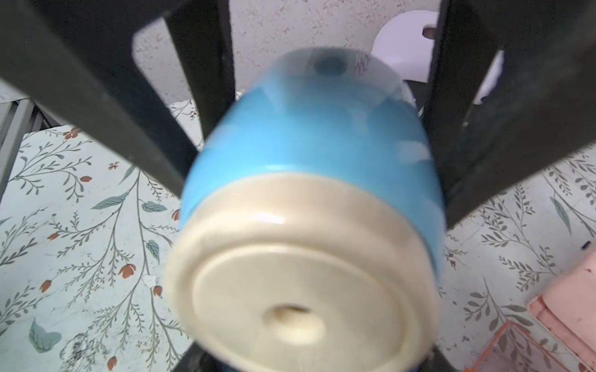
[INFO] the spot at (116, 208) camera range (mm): 289
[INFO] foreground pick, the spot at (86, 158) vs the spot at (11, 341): spot at (11, 341)
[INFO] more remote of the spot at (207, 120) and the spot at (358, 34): spot at (358, 34)
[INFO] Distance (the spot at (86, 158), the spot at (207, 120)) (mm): 307
